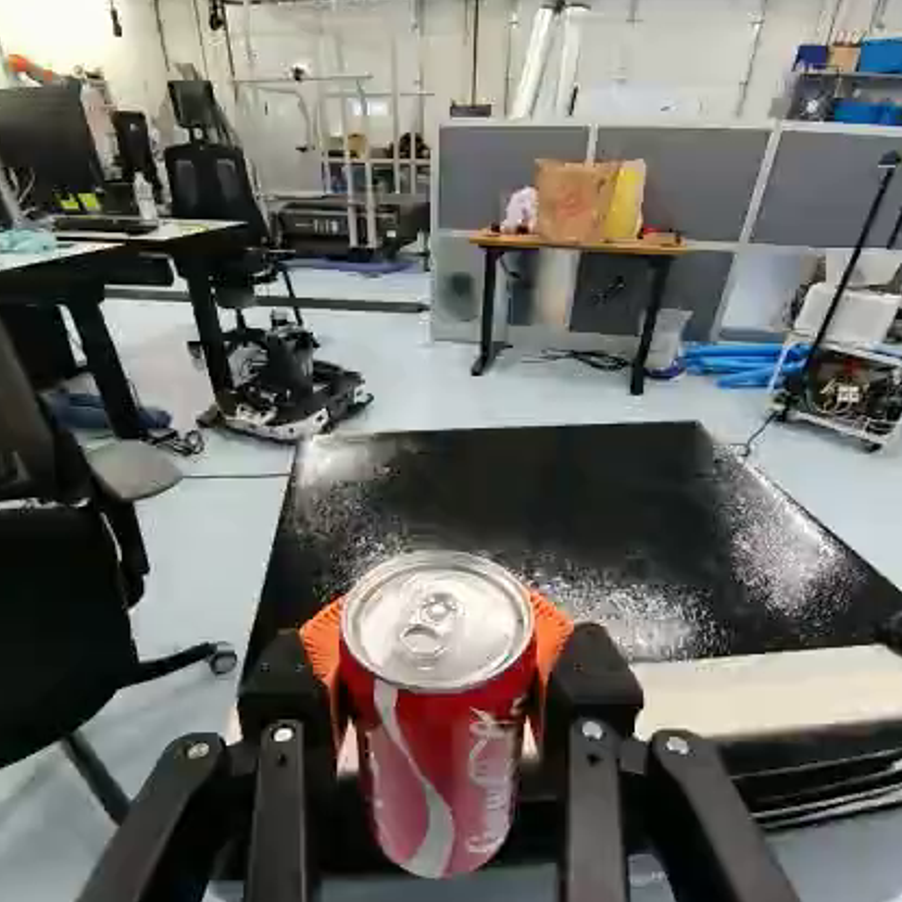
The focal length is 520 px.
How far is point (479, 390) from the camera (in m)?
2.815
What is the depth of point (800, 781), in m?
0.271
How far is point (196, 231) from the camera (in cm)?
194.4
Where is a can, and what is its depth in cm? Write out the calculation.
Pixel: (440, 661)
Opposite edges: (355, 715), (522, 715)
Apparent span = 522 - 355 = 167 px
True span ≈ 4.4 cm
Distance = focal length × true span / apparent span = 520 × 4.4 / 167 = 13.7 cm
